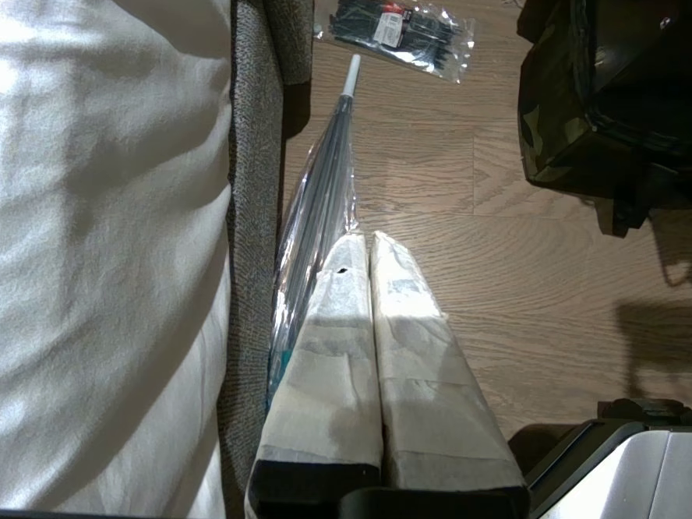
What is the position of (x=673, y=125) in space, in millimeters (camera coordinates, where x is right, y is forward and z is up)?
(344, 550, 141)

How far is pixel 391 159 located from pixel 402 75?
0.130 meters

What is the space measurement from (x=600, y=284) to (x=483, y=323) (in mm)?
163

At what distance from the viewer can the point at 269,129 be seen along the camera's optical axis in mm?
511

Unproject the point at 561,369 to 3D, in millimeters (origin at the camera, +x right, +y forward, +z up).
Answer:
(278, 663, -143)

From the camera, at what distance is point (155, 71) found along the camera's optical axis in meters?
0.226

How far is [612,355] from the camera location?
665 mm

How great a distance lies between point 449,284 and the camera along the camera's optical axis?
2.238 ft

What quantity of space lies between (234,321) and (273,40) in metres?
0.306

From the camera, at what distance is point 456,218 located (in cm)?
70.0

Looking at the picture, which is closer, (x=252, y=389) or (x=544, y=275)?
(x=252, y=389)

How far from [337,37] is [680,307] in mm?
598

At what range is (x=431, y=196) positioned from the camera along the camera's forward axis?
27.78 inches

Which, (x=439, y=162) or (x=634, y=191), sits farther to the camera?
(x=439, y=162)

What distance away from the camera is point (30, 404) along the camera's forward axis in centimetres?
15.2

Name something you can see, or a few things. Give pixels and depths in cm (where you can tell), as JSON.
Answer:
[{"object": "clear-wrapped umbrella", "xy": [319, 188]}, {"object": "bed", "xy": [14, 219], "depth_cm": 14.7}]

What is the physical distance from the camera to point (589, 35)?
56.8 cm
